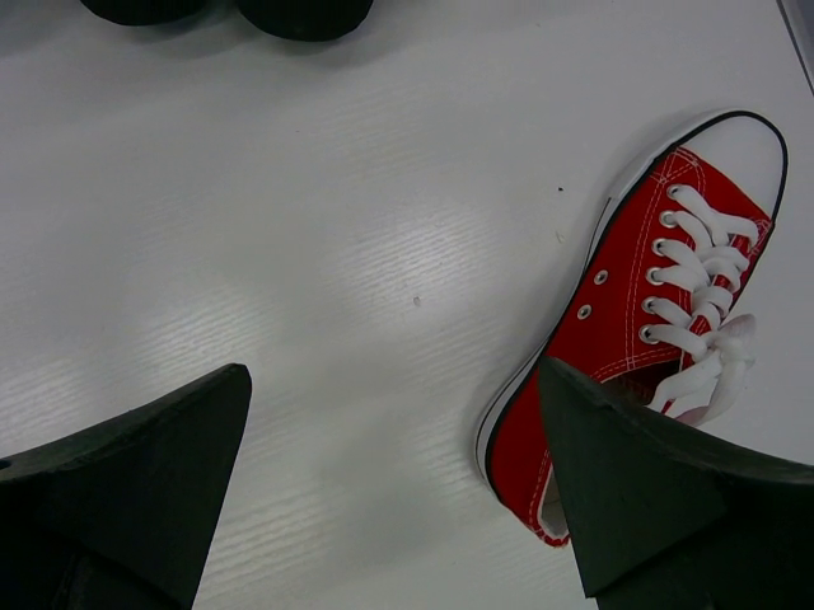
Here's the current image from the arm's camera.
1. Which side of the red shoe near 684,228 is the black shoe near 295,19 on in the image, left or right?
Left.
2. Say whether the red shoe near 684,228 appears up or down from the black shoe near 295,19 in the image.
Down.
